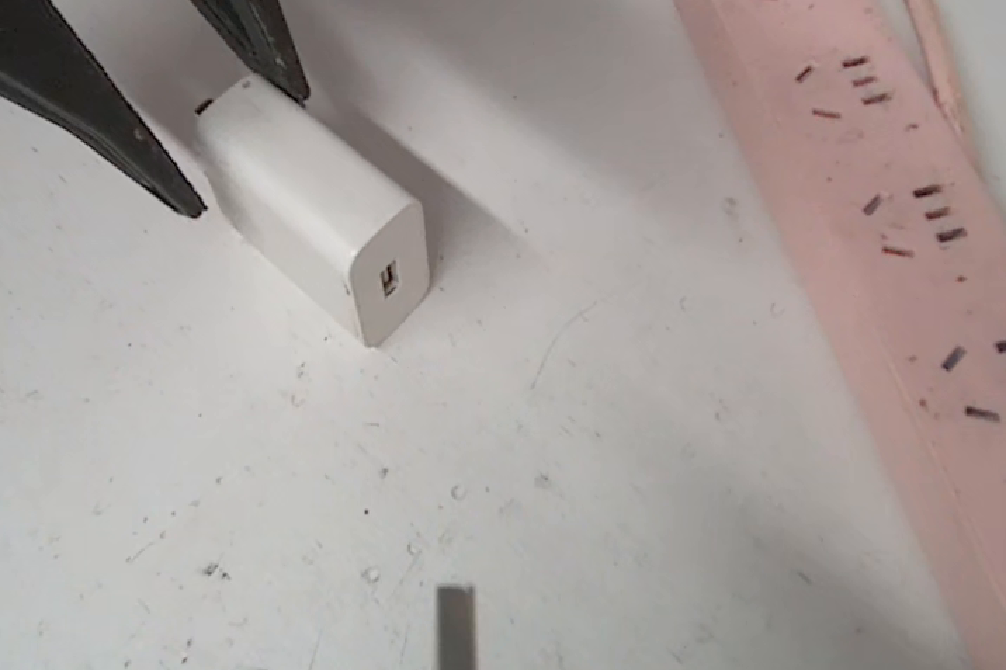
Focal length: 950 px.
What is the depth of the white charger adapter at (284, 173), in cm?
24.2
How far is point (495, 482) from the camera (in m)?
0.244
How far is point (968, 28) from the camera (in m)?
0.301
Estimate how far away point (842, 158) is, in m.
0.248
